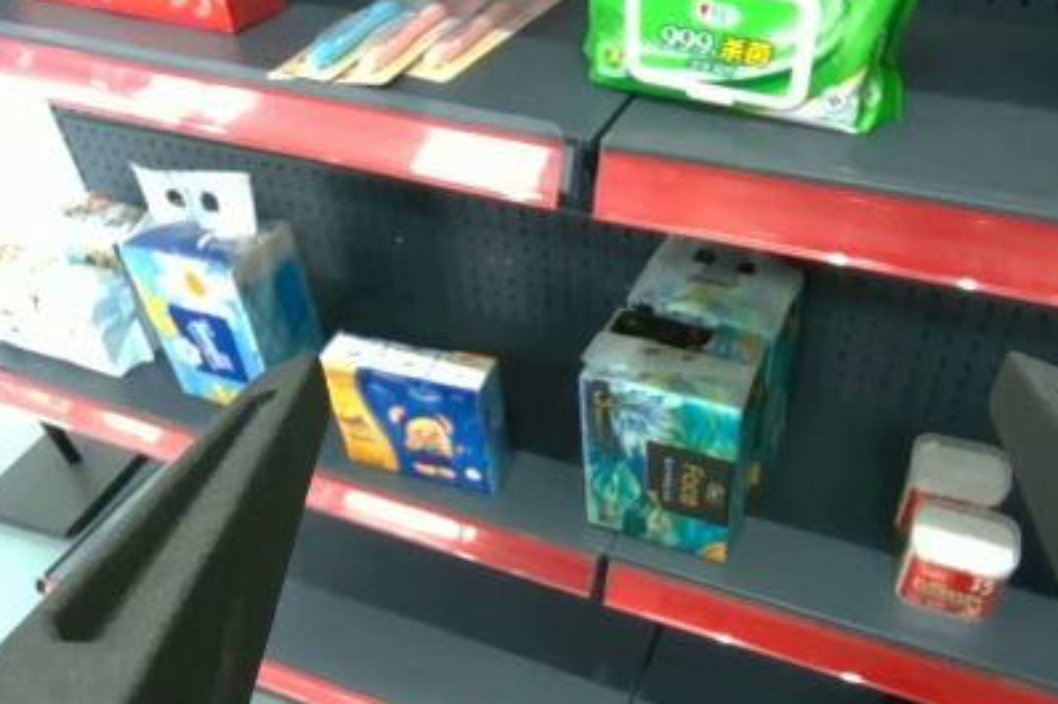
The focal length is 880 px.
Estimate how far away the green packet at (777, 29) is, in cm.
51.5
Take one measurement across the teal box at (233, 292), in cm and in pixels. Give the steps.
True size ≈ 15.5 cm
Endpoints: (157, 329), (299, 262)
Apparent size = sqrt((299 - 157)^2 + (329 - 262)^2) = 157 px
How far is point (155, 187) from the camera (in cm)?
80.6
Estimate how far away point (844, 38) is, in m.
0.48
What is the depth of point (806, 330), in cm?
87.6
